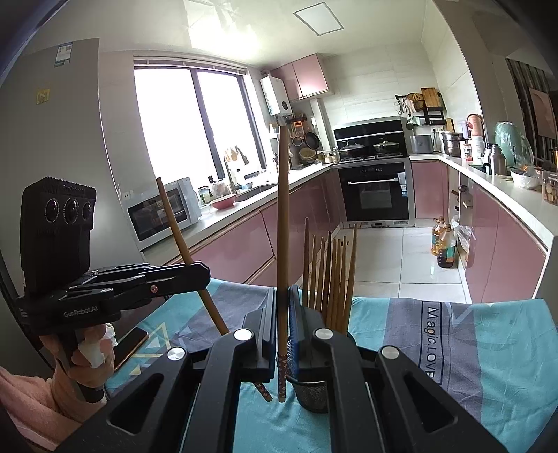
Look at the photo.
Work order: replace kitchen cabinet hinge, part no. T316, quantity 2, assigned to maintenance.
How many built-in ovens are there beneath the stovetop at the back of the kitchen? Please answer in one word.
One

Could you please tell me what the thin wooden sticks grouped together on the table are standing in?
The sticks are standing in a black cup.

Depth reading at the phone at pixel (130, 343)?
The camera sees the phone at pixel (130, 343) at a depth of 0.39 meters.

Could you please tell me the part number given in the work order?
Part no. T316

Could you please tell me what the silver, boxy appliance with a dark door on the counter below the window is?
It is a microwave oven.

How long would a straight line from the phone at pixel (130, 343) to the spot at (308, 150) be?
In the real scene, the phone at pixel (130, 343) and the spot at (308, 150) are separated by 2.85 meters, point to point.

